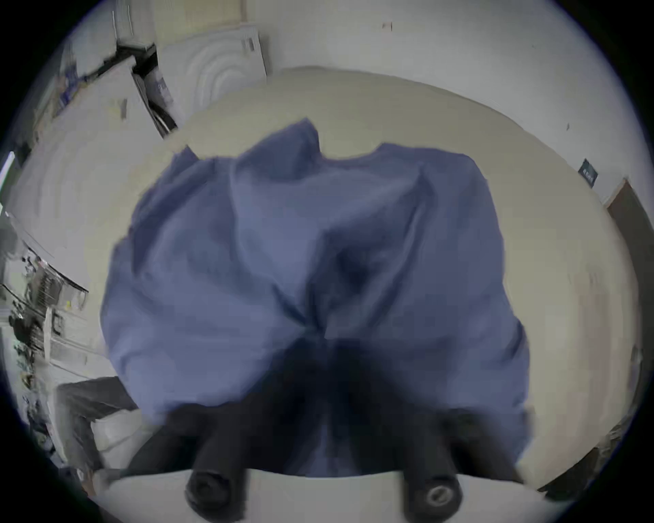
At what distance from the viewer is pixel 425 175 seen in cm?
15.9

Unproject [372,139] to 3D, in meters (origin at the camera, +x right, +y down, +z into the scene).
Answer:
(0.056, -0.154, 0.206)

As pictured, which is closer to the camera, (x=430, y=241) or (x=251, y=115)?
(x=430, y=241)

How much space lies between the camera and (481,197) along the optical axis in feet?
0.48

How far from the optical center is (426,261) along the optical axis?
0.458 ft

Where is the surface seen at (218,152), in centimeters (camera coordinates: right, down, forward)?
(-15.6, -15.8, 21.9)

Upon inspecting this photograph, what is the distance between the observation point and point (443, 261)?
5.44 inches

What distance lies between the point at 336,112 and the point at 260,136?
5.11 inches

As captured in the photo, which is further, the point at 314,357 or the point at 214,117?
the point at 214,117

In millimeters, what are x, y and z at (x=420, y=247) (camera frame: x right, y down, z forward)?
(74, -12, 142)

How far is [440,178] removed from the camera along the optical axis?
6.24 inches

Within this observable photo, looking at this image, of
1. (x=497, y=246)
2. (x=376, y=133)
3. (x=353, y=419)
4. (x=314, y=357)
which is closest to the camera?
(x=353, y=419)

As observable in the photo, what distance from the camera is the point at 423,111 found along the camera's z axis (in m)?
0.27

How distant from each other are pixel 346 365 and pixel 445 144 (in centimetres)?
29.4

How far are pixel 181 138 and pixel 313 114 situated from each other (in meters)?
0.30

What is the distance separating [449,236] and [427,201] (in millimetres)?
37

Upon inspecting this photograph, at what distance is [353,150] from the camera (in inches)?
7.57

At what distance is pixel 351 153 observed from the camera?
19.0 centimetres

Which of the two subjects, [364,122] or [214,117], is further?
[214,117]

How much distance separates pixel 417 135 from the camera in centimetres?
21.4

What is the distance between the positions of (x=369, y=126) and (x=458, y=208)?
0.569 ft

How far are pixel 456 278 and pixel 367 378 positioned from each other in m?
0.11

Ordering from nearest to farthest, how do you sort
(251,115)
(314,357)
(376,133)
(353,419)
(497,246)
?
(353,419), (314,357), (497,246), (376,133), (251,115)
